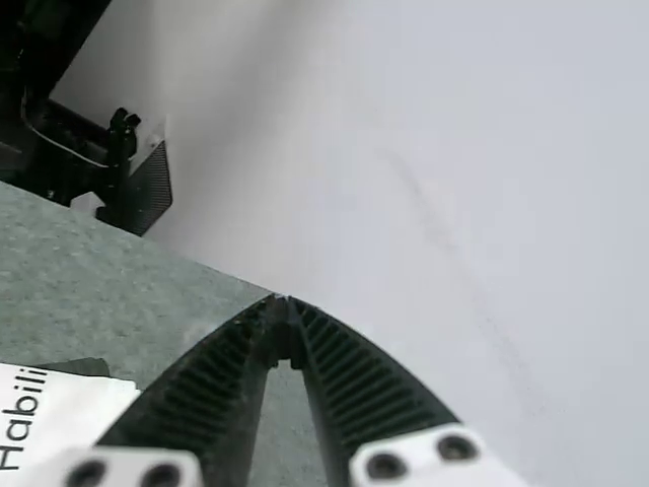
How far does the camera sit from pixel x=145, y=347? In cm, please. Round it. Number only.
43
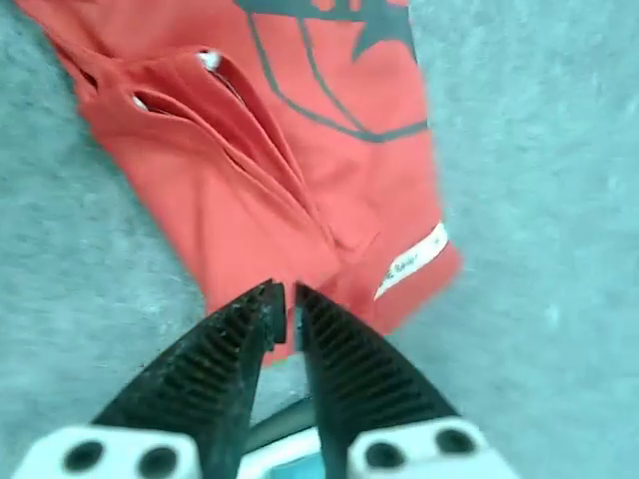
How far does the camera sit from pixel x=538, y=226? In cm, please. Round it. Number only.
25
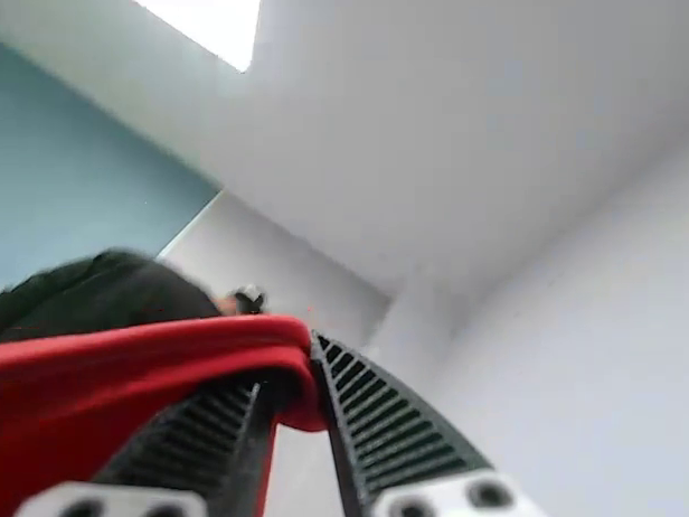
How far does the camera sit from pixel x=594, y=479? In cm, please. Round it. Number only.
90
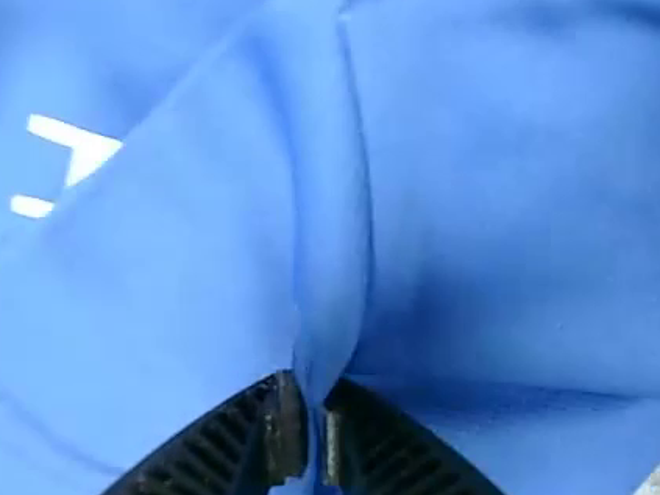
How far does the camera sit from pixel x=144, y=494? In cm, please. Round it. Number only.
10
